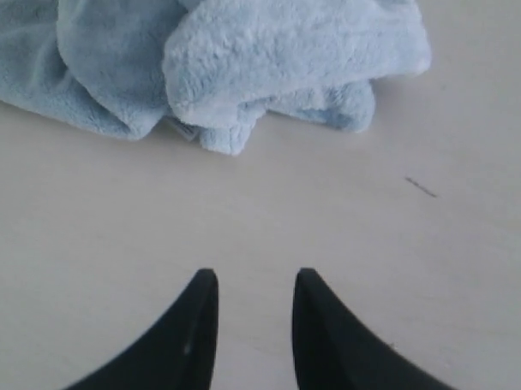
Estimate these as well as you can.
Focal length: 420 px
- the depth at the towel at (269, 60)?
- I'd estimate 16 centimeters.
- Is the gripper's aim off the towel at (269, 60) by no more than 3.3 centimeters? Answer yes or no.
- no
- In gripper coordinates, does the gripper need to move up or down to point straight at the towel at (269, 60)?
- The gripper should go up.
